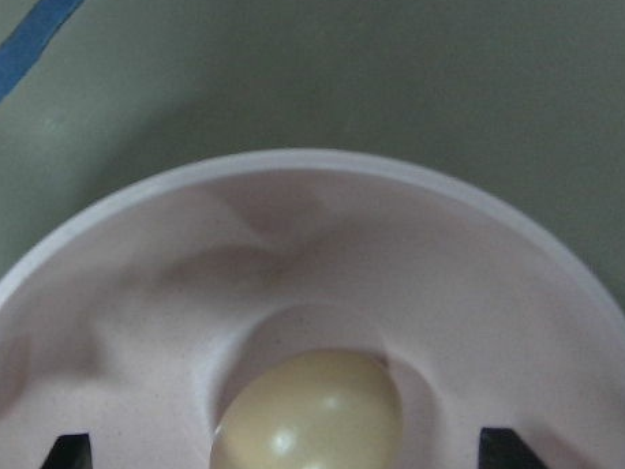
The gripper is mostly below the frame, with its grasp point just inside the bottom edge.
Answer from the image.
Query: Which way is the egg from the fingertips, left or right, and how far?
Result: Right: 7 millimeters
Query: In the picture from the camera on the wrist, what's the up/down difference between the egg and the gripper's direction line?
Result: Up: 3 millimeters
